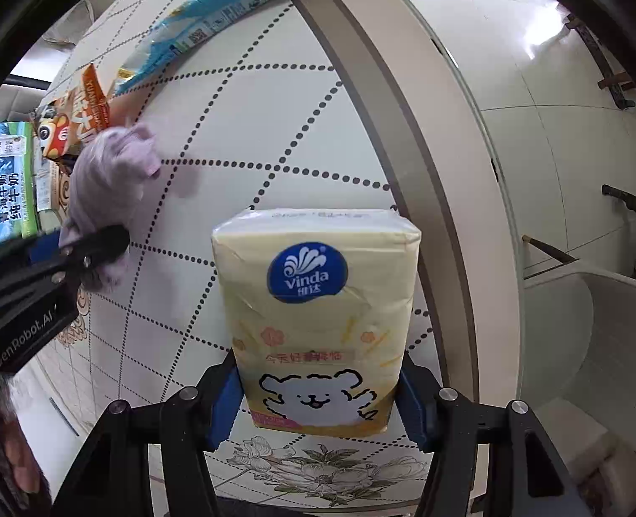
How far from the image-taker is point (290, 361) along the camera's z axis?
83 millimetres

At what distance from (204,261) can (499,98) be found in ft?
3.417

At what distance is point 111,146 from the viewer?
0.091 m

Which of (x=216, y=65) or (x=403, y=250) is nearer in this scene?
(x=403, y=250)

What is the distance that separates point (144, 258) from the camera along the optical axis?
153 mm

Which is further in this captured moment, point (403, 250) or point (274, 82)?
point (274, 82)

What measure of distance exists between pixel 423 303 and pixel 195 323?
0.144 meters

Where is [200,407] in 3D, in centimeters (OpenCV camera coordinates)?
(-3.7, 4.7, 6.6)

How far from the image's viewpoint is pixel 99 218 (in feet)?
0.340

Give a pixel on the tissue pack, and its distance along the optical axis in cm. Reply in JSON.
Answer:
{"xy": [315, 310], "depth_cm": 7.7}

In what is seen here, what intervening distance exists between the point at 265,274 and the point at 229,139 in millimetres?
92

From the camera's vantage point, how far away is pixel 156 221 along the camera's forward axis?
0.145m

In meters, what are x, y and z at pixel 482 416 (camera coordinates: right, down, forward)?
(0.054, 0.051, 0.060)

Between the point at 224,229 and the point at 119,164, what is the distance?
0.265 feet

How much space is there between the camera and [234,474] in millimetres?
215

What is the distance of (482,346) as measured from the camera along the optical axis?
130 millimetres

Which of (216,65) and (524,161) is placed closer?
(216,65)

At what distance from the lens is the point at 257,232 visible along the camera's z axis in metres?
0.073
